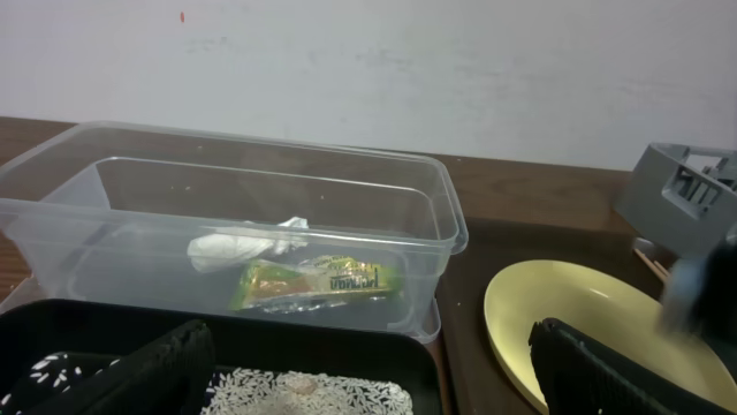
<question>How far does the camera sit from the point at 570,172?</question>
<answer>~628 millimetres.</answer>
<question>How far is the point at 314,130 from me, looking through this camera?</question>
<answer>~588 millimetres.</answer>
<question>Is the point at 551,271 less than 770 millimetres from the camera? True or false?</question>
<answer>True.</answer>
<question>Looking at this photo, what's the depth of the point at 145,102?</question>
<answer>~549 millimetres.</answer>
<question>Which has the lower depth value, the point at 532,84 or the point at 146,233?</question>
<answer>The point at 146,233.</answer>
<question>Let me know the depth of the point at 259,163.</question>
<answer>~346 millimetres.</answer>
